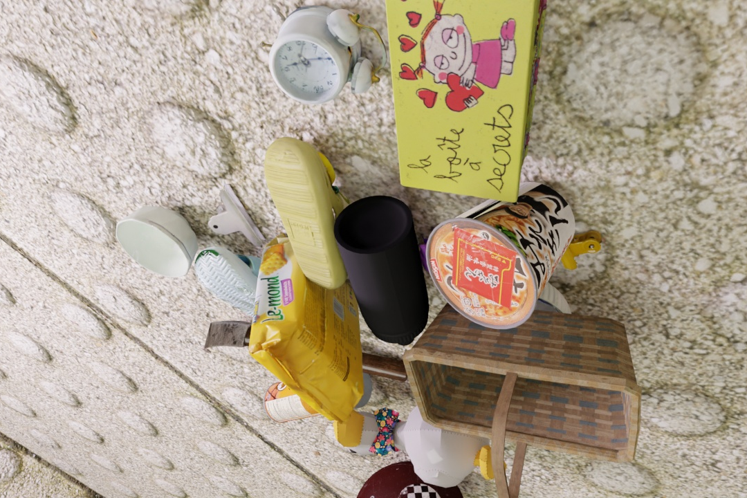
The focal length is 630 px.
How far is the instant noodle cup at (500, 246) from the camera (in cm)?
64.4
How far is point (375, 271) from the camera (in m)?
0.709
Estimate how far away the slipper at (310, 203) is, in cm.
74.4
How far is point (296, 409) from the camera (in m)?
1.071
